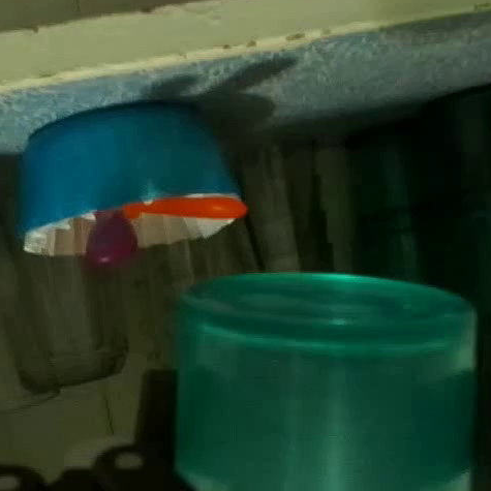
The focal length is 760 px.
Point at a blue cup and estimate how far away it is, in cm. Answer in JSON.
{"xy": [128, 164], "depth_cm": 34.6}
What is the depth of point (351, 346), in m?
0.136
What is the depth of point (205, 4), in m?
0.299
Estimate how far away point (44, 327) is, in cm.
45.6
